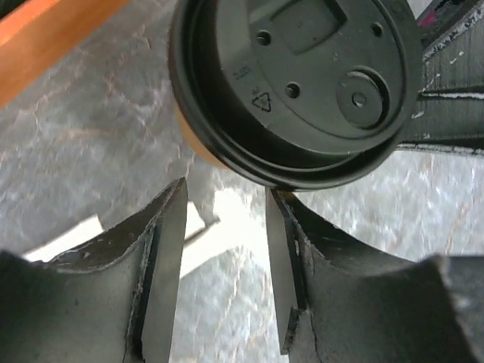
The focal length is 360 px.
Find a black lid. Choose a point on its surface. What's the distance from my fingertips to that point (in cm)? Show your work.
Where the fingertips would meet: pixel (225, 187), depth ≈ 14.9 cm
Black lid: pixel (296, 47), depth ≈ 10.2 cm
Ahead = object depth - fingertip depth = 10.2 - 14.9 = -4.7 cm
Right of the fingertips ≈ 2.1 cm
Down from the fingertips ≈ -4.5 cm
Straight-line distance = √(ahead² + right² + down²) = √((-4.7)² + 2.1² + (-4.5)²) = 6.8 cm
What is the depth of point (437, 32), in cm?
13.2
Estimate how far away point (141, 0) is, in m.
0.203
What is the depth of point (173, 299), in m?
0.112
